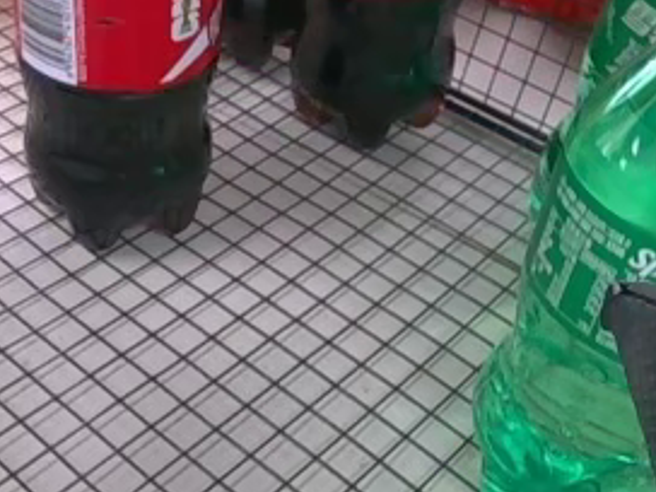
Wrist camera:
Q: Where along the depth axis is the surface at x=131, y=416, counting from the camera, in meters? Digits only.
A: 0.266
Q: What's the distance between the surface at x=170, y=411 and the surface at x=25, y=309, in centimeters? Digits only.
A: 6.0
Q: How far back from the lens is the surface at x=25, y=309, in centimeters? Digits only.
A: 29.0
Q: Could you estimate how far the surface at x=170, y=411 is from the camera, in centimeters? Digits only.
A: 26.9
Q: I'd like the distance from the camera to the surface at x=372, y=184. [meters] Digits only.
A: 0.364
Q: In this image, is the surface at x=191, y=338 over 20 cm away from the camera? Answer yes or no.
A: Yes
